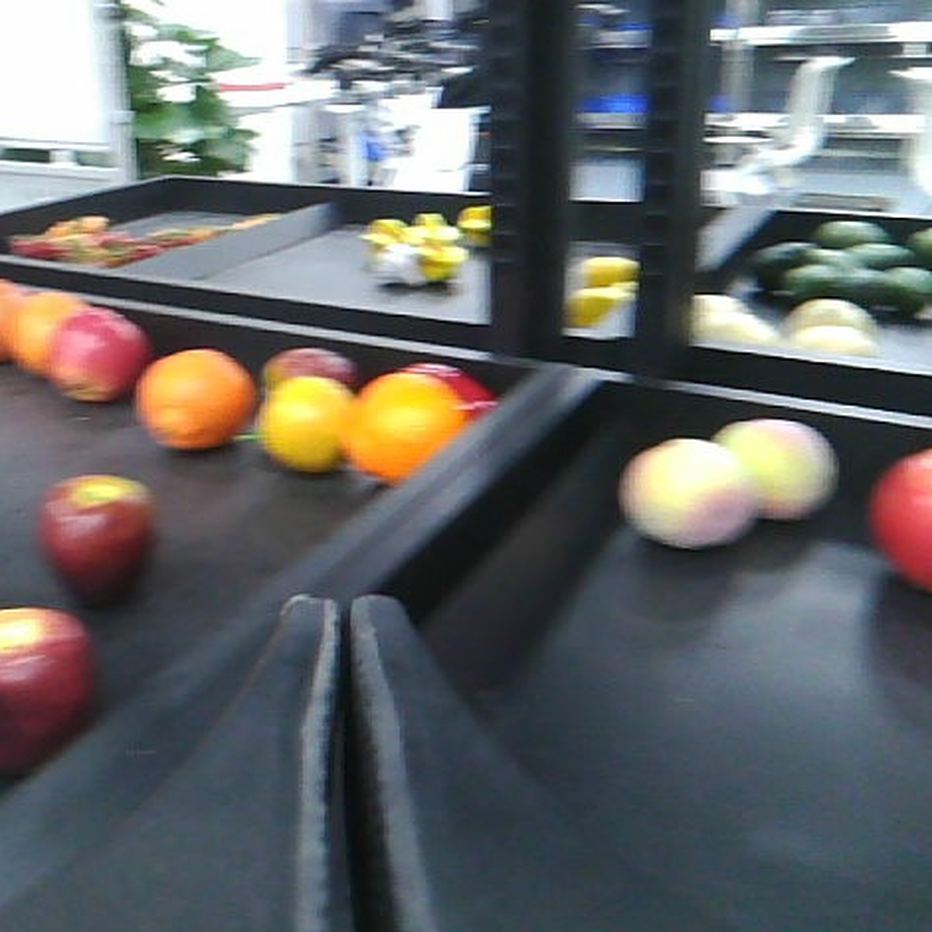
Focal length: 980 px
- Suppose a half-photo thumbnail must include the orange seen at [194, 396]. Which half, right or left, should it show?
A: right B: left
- B
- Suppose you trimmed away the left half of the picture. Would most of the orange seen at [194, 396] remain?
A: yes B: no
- B
